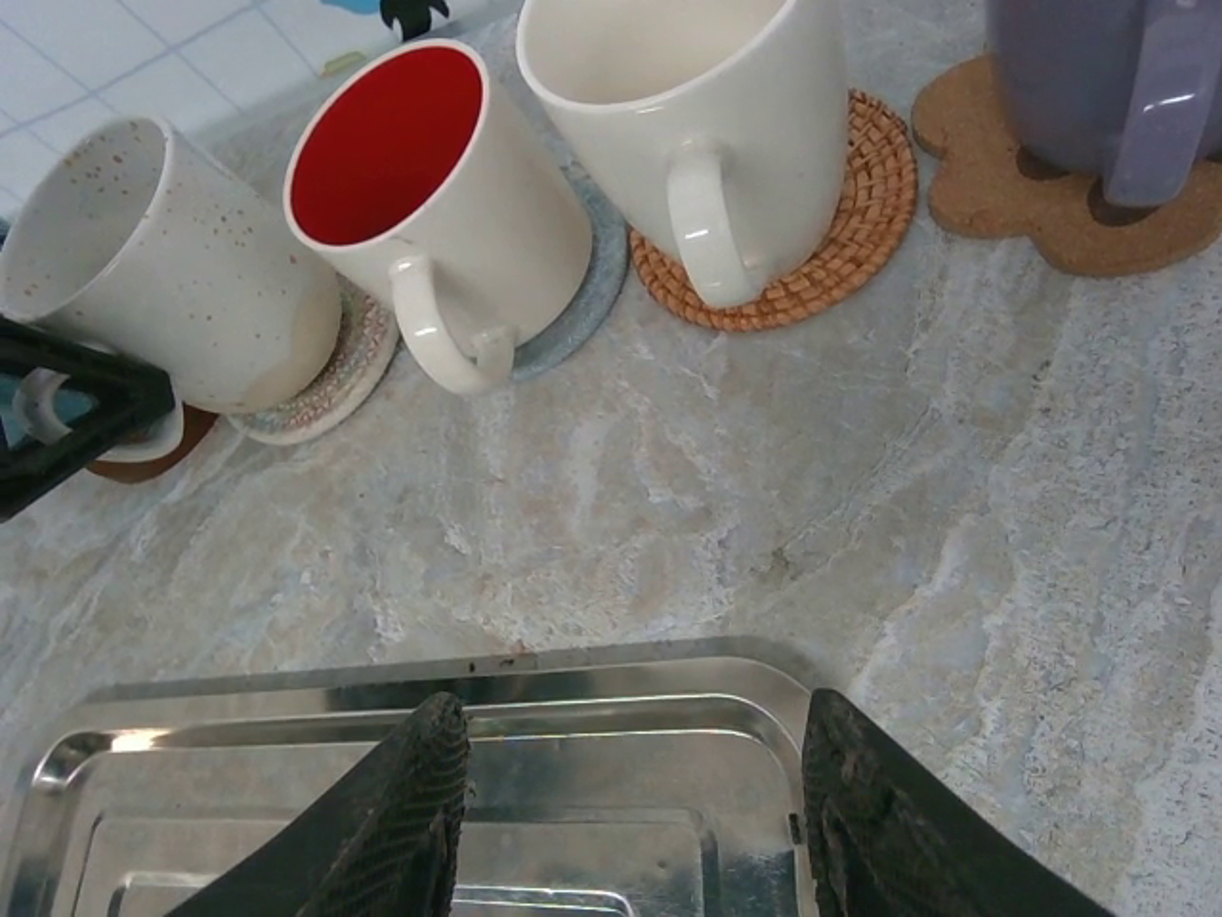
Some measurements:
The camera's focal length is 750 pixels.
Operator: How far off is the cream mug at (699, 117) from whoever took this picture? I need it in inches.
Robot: Approximately 6.9 inches
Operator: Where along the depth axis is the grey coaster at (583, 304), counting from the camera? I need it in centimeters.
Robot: Approximately 29.1 centimeters
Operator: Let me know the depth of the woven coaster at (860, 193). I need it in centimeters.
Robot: Approximately 26.1 centimeters
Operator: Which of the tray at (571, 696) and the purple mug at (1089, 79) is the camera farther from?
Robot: The tray
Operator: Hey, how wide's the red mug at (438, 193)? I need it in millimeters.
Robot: Approximately 79 millimeters
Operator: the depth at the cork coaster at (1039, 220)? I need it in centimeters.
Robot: Approximately 23.0 centimeters
